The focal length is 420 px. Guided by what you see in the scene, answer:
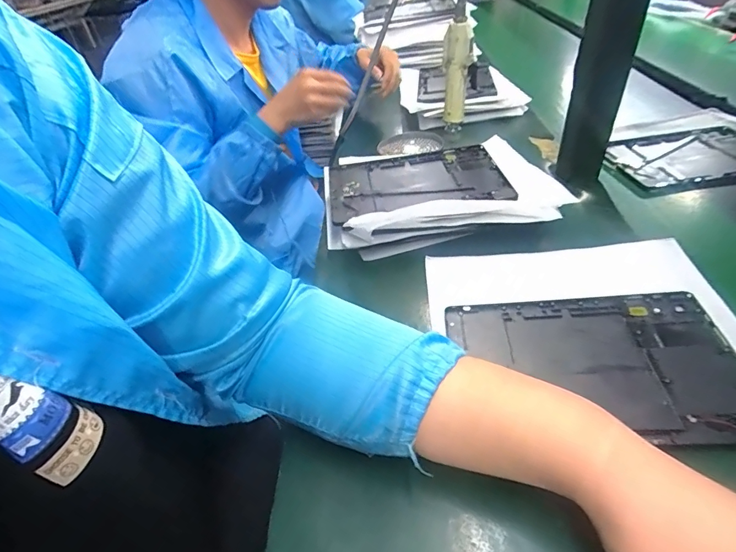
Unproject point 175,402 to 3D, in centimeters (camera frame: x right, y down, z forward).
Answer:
(-14.2, 9.3, 31.0)

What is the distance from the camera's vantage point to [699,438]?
31.5 cm

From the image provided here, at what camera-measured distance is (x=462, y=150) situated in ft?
2.067

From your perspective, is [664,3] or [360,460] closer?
[360,460]

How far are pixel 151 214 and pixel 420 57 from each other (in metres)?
0.936

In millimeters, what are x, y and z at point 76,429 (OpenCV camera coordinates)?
(-157, 83, 227)

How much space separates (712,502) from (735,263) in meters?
0.447

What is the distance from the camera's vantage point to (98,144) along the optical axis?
24.2 cm

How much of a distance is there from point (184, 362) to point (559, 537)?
28.2 cm

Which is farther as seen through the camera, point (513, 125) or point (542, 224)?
point (513, 125)

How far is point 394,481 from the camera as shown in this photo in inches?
12.45

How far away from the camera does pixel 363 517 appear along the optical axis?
30.4 cm

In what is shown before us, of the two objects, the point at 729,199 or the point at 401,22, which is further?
the point at 401,22

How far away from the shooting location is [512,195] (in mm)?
523

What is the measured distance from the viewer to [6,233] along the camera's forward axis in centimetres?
19.4

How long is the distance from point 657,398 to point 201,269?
1.211ft

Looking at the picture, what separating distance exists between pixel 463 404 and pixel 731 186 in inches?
23.44

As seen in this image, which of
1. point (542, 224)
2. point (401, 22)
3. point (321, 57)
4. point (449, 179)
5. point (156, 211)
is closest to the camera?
point (156, 211)

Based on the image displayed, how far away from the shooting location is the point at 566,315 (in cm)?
42.0

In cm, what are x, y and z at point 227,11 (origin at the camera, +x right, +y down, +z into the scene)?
(-23.1, -43.4, 69.1)

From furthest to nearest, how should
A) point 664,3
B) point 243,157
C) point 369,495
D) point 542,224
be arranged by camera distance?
1. point 664,3
2. point 243,157
3. point 542,224
4. point 369,495

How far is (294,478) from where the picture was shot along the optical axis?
340 millimetres

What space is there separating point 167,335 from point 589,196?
534 mm
